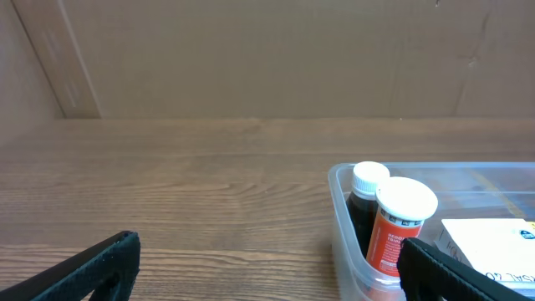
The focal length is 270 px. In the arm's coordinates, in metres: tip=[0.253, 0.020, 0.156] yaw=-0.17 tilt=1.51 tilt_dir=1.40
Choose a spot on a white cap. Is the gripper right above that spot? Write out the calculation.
White cap: at (407, 200)
Where the gripper would land: below the picture
Error right in the picture ≈ 0.082 m
Error up in the picture ≈ 0.057 m
Picture right, in the arm's axes = (cos(yaw), sin(yaw)) = (cos(-0.17), sin(-0.17)) = (0.986, -0.169)
Picture up, in the arm's axes = (-sin(yaw), cos(yaw)) = (0.169, 0.986)
Move = error right × picture right + error up × picture up = 0.082 × (0.986, -0.169) + 0.057 × (0.169, 0.986) = (0.090, 0.042) m
Goal = tip + move = (0.253, 0.020) + (0.090, 0.042) = (0.343, 0.062) m
Length of the move = √(0.090² + 0.042²) = 0.099 m
Lined up (within 0.02 m)? 0.099 ≥ 0.02, so no
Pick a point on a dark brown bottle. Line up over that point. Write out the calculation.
Dark brown bottle: at (370, 171)
Where the gripper would land: below the picture
Error right in the picture ≈ 0.085 m
Error up in the picture ≈ 0.121 m
Picture right, in the arm's axes = (cos(yaw), sin(yaw)) = (cos(-0.17), sin(-0.17)) = (0.986, -0.169)
Picture up, in the arm's axes = (-sin(yaw), cos(yaw)) = (0.169, 0.986)
Move = error right × picture right + error up × picture up = 0.085 × (0.986, -0.169) + 0.121 × (0.169, 0.986) = (0.104, 0.105) m
Goal = tip + move = (0.253, 0.020) + (0.104, 0.105) = (0.357, 0.125) m
Length of the move = √(0.104² + 0.105²) = 0.148 m
Already lined up (within 0.02 m)? 0.148 ≥ 0.02, so no
